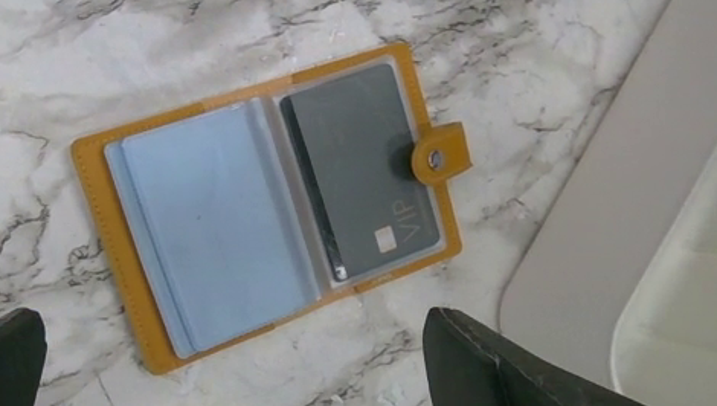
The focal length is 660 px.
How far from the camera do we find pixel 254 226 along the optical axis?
280 millimetres

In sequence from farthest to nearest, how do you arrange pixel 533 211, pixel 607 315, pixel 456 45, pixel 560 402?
pixel 533 211 > pixel 456 45 > pixel 607 315 > pixel 560 402

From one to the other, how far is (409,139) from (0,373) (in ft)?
0.73

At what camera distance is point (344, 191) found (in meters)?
0.30

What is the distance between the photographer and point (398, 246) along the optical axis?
308 millimetres

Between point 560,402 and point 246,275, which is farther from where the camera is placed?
point 246,275

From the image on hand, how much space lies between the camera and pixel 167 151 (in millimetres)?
262

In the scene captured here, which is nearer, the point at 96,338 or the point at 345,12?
the point at 96,338

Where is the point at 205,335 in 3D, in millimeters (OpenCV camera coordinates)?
(-65, 56, 271)

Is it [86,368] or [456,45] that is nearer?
[86,368]

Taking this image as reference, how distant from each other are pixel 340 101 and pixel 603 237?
5.21 inches

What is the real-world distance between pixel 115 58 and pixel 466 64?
167 mm

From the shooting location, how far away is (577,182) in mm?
353

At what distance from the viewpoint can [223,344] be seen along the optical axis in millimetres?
277

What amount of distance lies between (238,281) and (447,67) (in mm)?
145

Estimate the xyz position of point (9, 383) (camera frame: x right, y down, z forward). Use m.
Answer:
(-0.066, 0.034, 0.116)

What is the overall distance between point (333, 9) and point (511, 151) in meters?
0.12

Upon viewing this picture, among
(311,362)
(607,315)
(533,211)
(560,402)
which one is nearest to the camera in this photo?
(560,402)

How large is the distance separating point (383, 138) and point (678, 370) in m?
0.20

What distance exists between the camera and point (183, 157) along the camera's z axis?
0.871 feet

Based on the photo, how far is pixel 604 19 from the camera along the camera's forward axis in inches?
14.59

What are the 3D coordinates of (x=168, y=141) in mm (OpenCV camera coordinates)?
(-77, -25, 263)

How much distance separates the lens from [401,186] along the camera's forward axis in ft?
1.01
